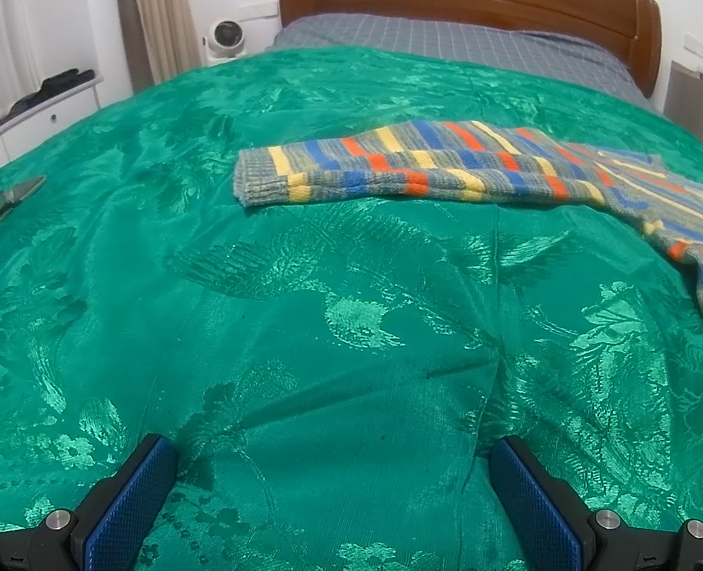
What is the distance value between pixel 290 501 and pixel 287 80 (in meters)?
0.516

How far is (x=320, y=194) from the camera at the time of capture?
0.176 meters

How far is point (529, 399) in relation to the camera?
94 millimetres

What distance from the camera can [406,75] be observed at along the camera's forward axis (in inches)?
19.62

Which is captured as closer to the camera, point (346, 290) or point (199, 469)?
point (199, 469)

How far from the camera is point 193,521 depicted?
70mm

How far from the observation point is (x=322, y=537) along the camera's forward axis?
0.068m

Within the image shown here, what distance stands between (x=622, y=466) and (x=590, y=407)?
2.1 cm

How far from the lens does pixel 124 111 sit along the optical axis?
16.42 inches

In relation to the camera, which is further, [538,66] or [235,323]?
[538,66]

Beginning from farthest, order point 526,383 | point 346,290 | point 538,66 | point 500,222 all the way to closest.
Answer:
point 538,66
point 500,222
point 346,290
point 526,383

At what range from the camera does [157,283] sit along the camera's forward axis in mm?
133

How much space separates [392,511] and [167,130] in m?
0.351

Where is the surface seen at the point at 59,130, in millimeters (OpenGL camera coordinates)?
(-1393, 825, -1292)

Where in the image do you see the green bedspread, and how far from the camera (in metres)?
(312, 318), 0.115 metres

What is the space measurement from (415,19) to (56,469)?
5.652ft

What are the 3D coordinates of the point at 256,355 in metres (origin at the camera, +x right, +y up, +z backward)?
(-0.028, -0.020, -0.104)

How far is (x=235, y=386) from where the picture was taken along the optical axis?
0.096 meters
